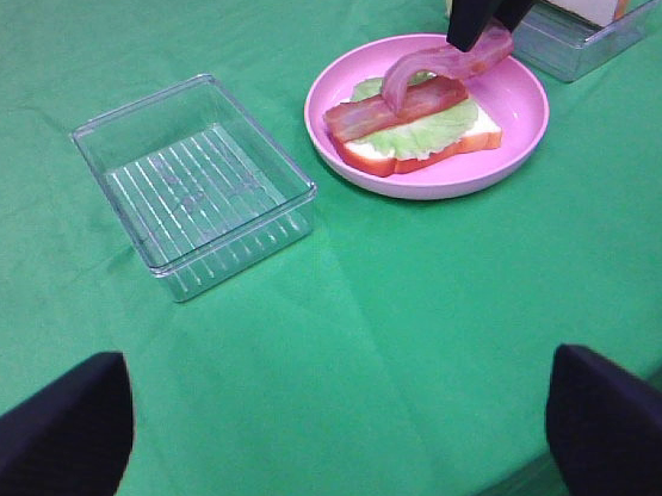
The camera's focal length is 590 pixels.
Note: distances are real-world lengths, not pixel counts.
The vector from pixel 36,93 to pixel 62,314 has a length of 30.1 cm.
The direct distance between pixel 317,380 and pixel 315,314 works out to 5.2 cm.
Comparing pixel 561,7 with pixel 315,314, the nearer to the camera is pixel 315,314.
